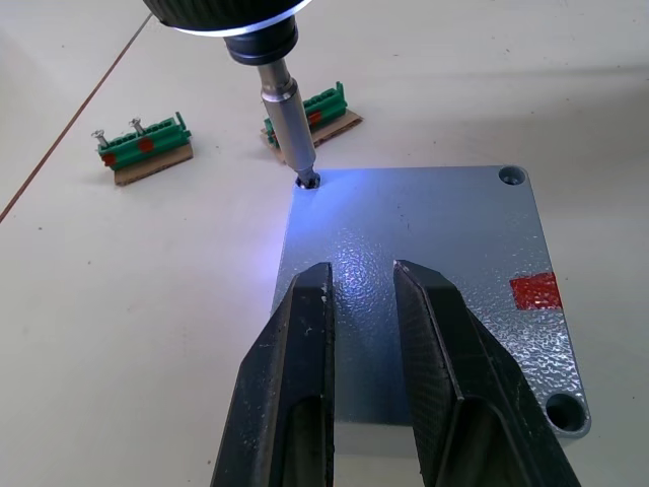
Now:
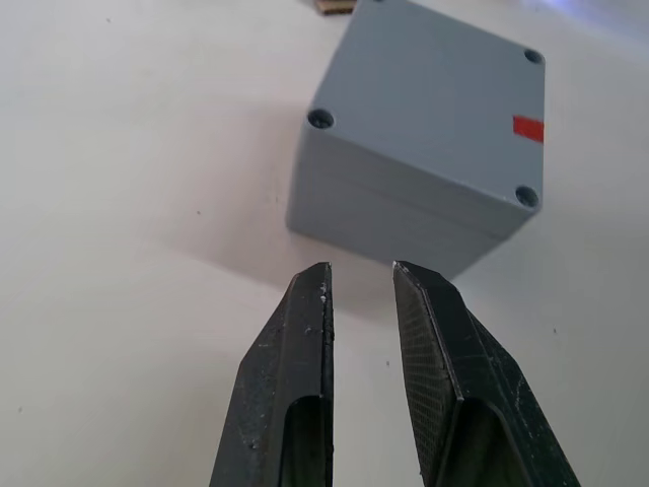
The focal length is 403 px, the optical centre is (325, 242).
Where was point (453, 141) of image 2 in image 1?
hidden
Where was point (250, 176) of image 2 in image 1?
hidden
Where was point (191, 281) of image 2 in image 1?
out of view
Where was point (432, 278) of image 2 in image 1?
on the gripper
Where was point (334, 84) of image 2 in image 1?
hidden
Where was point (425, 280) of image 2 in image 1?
on the gripper
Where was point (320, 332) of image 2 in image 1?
on the gripper
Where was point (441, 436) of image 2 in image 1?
on the gripper
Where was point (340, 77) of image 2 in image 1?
hidden
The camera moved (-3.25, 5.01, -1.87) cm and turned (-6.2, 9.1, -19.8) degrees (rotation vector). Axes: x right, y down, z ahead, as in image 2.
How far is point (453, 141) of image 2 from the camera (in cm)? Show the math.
Match in image 1: hidden, so can't triangulate
Depth by eye ≈ 11.9 cm
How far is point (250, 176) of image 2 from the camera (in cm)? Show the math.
Match in image 1: hidden, so can't triangulate
Depth by eye ≈ 16.7 cm
